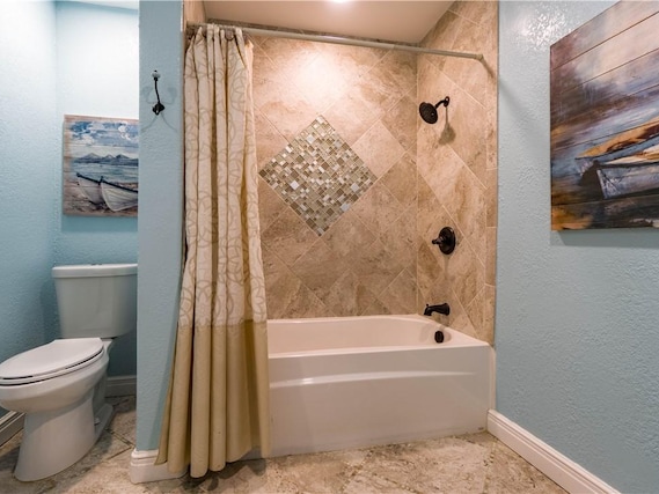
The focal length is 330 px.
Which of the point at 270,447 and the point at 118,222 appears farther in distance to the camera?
the point at 118,222

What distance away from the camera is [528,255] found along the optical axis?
1543 millimetres

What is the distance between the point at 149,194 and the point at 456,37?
1970 millimetres

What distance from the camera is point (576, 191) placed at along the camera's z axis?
51.8 inches

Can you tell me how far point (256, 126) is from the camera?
2.18m

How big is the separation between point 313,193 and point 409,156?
0.77 meters

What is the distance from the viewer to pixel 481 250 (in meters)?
1.83

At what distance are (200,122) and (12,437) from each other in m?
1.78

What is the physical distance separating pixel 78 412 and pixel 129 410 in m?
0.51

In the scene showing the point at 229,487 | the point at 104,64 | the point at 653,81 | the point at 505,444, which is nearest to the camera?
the point at 653,81

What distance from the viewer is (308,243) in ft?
7.46

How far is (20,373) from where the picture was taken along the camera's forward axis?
1.23 meters

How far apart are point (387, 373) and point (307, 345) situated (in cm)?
73

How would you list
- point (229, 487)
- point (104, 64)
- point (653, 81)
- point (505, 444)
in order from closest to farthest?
point (653, 81), point (229, 487), point (505, 444), point (104, 64)

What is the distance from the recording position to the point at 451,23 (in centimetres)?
210

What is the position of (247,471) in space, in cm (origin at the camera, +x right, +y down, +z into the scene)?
(-35, 95, 139)

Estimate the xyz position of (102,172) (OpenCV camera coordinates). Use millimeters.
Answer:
(-1441, -469, 2048)

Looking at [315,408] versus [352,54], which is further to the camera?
[352,54]

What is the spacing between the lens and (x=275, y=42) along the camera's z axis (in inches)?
87.8

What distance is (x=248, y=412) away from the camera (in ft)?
4.60

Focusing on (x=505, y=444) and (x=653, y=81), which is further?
(x=505, y=444)

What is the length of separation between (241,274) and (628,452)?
1503mm

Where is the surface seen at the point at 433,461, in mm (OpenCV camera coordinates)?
(455, 943, 1490)
